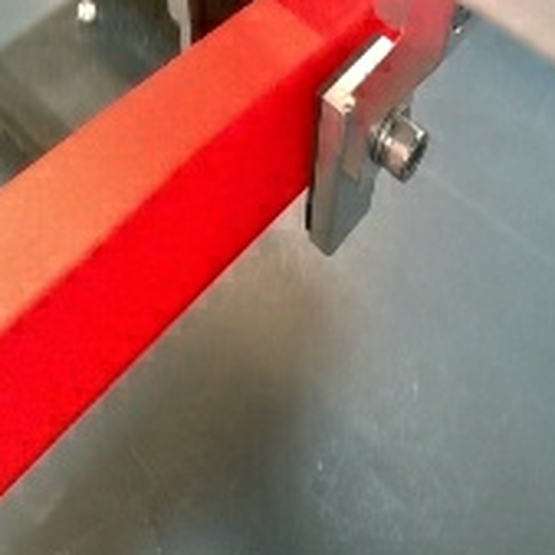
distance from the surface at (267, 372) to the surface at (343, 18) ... 10.0 cm
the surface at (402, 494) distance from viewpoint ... 17.6 cm
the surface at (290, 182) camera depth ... 13.5 cm
